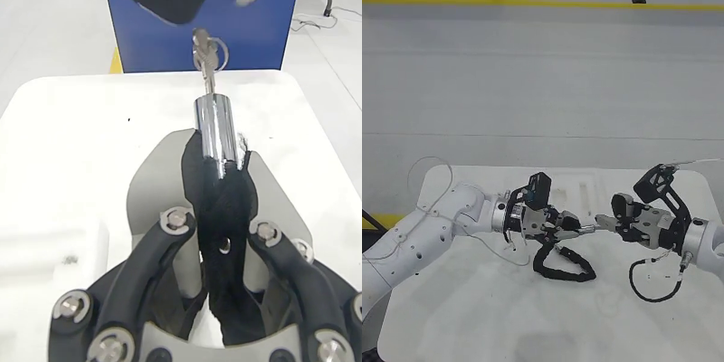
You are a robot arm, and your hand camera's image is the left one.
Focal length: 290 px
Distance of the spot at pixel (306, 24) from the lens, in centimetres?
213 centimetres
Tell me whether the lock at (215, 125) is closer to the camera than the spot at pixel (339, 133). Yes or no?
yes
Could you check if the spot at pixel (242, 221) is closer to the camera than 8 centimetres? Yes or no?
no
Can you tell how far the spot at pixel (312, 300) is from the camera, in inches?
3 inches
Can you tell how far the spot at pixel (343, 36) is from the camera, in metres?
1.99 metres
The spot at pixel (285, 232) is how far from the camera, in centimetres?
9 centimetres
